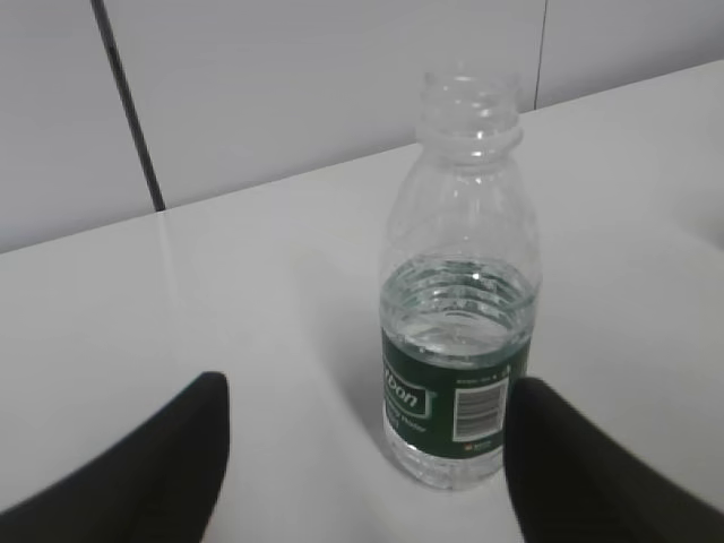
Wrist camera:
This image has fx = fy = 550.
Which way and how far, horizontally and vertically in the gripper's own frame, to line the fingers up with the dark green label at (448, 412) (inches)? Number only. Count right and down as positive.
+1.1, +2.1

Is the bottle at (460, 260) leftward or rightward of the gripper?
right

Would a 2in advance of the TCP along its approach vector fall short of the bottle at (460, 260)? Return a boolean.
True

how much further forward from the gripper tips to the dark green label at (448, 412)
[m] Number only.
0.074

